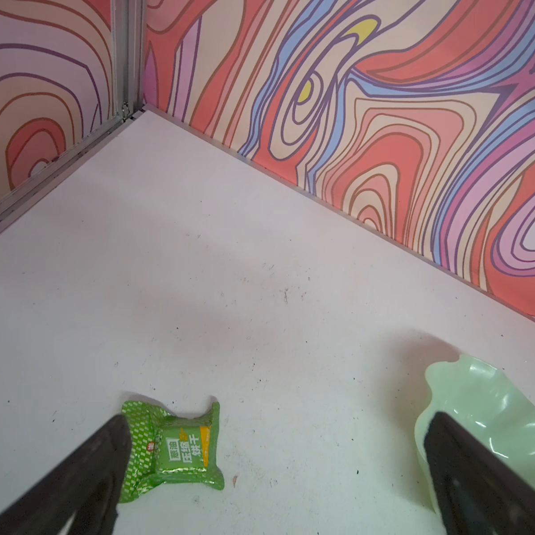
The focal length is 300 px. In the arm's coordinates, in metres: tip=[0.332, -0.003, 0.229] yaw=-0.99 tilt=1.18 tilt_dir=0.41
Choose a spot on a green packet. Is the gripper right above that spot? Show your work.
Green packet: pixel (174, 444)
Where the gripper would land: (170, 490)
Offset right in the picture: about -0.006 m
Offset up in the picture: about 0.028 m
Picture right, in the arm's axes = (cos(yaw), sin(yaw)) = (cos(-0.99), sin(-0.99)) = (0.549, -0.836)
Picture up, in the arm's axes = (-sin(yaw), cos(yaw)) = (0.836, 0.549)
Move = offset right * picture right + offset up * picture up = -0.006 * (0.549, -0.836) + 0.028 * (0.836, 0.549) = (0.020, 0.020) m
Target = tip + move = (0.332, -0.003) + (0.020, 0.020) = (0.352, 0.017) m
Length of the move = sqrt(0.020^2 + 0.020^2) = 0.028 m
Lined up (within 0.02 m)? 0.028 >= 0.02, so no
